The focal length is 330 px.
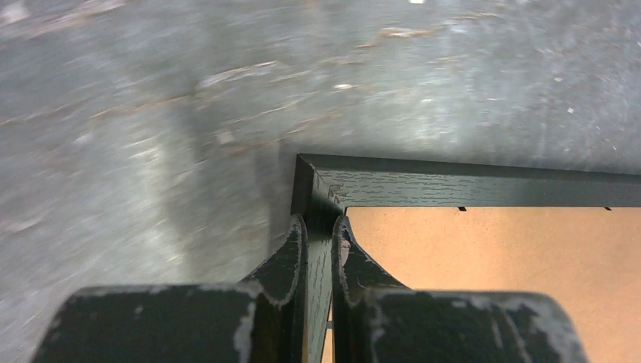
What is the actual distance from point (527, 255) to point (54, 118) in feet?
0.853

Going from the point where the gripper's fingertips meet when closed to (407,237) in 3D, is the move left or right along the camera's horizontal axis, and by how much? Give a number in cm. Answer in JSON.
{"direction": "right", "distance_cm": 4.6}

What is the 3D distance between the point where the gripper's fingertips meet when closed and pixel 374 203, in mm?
26

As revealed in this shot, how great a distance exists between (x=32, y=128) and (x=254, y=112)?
8.2cm

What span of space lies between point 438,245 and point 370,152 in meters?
0.065

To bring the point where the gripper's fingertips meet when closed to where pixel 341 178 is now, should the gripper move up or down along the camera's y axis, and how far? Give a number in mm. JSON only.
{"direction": "up", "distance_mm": 20}

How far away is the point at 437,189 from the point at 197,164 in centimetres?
11.3

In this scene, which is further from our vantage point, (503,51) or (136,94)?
(503,51)

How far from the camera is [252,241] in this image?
0.538ft

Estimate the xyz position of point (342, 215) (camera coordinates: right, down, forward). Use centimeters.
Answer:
(0.7, 1.4, 13.8)

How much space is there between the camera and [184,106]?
0.442ft

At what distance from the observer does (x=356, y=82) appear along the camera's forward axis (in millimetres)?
156

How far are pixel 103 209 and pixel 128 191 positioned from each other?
0.50 inches

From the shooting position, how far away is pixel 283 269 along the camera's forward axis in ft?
0.282

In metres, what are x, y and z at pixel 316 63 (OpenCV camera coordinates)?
(-0.004, -0.054, 0.147)

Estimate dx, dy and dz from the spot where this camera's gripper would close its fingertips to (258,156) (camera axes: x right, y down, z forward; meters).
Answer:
(-0.029, -0.030, 0.002)

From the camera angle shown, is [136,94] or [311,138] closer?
[136,94]

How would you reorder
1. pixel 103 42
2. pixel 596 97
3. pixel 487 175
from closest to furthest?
pixel 103 42, pixel 487 175, pixel 596 97

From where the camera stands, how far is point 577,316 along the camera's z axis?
25.3 cm

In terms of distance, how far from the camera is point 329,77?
0.151 metres

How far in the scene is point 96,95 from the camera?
0.406 feet

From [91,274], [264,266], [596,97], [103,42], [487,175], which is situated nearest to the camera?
[264,266]

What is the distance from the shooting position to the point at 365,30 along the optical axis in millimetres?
150

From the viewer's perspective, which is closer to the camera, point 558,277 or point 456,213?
point 456,213

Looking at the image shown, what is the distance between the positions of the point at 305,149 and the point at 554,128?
0.166 metres

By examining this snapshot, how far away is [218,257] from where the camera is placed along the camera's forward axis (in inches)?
6.32

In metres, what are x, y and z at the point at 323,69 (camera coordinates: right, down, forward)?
(-0.001, -0.052, 0.149)
